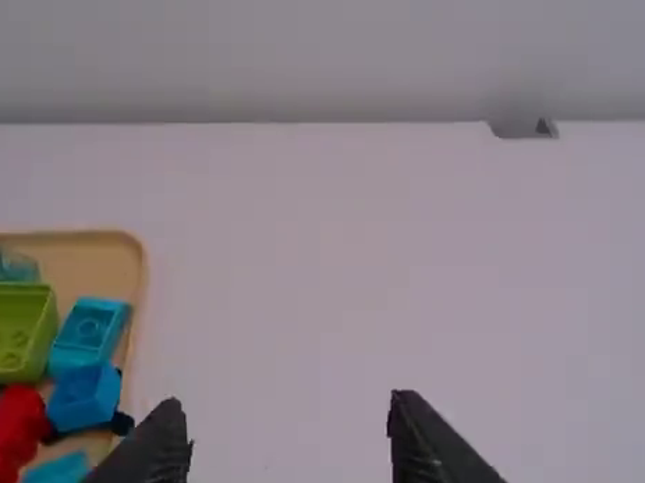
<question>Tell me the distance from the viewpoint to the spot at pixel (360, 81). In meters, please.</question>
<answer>around 0.555 m</answer>
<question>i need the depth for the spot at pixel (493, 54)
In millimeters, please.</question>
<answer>around 546 mm</answer>
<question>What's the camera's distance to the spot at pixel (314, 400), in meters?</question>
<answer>around 0.343 m</answer>
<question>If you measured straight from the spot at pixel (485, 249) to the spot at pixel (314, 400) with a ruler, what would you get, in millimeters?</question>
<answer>around 190 mm</answer>
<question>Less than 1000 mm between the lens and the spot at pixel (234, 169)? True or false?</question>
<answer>true</answer>
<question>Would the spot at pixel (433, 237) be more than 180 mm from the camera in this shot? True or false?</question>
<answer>true</answer>
